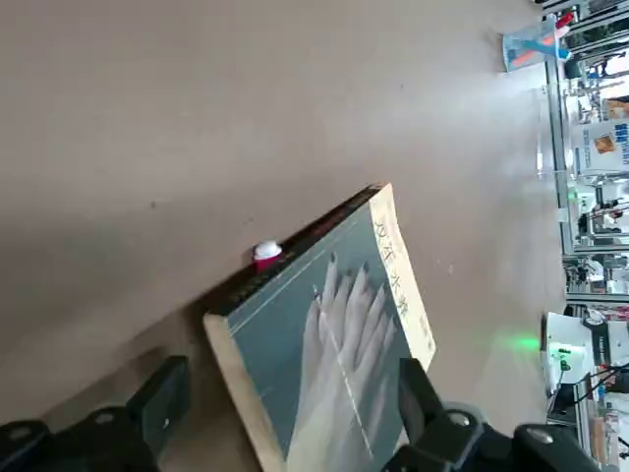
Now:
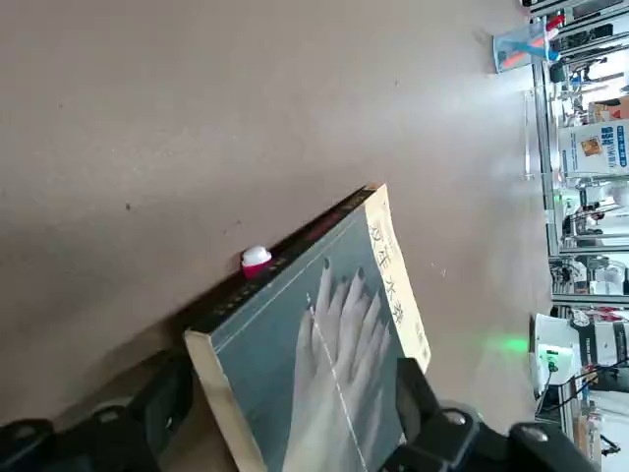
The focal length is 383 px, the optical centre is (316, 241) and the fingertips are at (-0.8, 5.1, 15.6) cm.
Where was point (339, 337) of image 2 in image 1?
[345, 326]
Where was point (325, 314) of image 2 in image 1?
[331, 303]
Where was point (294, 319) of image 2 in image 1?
[302, 307]
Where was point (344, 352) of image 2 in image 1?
[349, 340]
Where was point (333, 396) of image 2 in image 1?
[338, 381]
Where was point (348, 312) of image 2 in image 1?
[353, 303]
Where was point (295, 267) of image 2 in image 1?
[303, 260]
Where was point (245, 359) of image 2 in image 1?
[257, 341]
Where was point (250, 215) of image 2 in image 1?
[261, 213]
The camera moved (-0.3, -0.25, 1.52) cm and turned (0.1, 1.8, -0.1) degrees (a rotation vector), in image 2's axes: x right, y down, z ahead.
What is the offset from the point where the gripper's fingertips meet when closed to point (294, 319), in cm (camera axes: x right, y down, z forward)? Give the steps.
In image 1: (302, 307)
Lens distortion: small
With the camera's turn undone = (302, 307) rotated by (-0.1, -1.8, 0.1) degrees = (290, 308)
Disparity in y = 308 - 319 = -11 px
Pixels from centre = 308 - 241 = 67 px
Depth = (focal length * move down - pixels from centre * move ahead) / disparity = (383 * (-0.25) - 67 * 1.52) / (-11) = (-95.75 - 101.84) / (-11) = -197.59 / (-11) = 18.0 cm
Right of the camera = (x - centre x) * depth / focal length = (294 - 316) * 18.0 / 383 = -1.0 cm
Down from the camera = (y - centre y) * depth / focal length = (319 - 241) * 18.0 / 383 = 3.7 cm
Offset = (right, down, depth) - fingertips = (-1.0, 3.7, 18.0) - (-0.8, 5.1, 15.6) = (-0.2, -1.4, 2.4) cm
Between the fingers? no
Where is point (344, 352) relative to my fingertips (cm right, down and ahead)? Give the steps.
In image 1: (349, 340)
Lens distortion: small
With the camera's turn undone = (349, 340) rotated by (-0.1, -1.8, 0.1) degrees = (337, 341)
Disparity in y = 341 - 352 = -11 px
Pixels from centre = 341 - 241 = 100 px
Depth = (focal length * move down - pixels from centre * move ahead) / disparity = (383 * (-0.25) - 100 * 1.52) / (-11) = (-95.75 - 152) / (-11) = -247.75 / (-11) = 22.5 cm
Right of the camera = (x - centre x) * depth / focal length = (344 - 316) * 22.5 / 383 = 1.6 cm
Down from the camera = (y - centre y) * depth / focal length = (352 - 241) * 22.5 / 383 = 6.5 cm
Offset = (right, down, depth) - fingertips = (1.6, 6.5, 22.5) - (-0.8, 5.1, 15.6) = (2.4, 1.4, 6.9) cm
Between the fingers? no
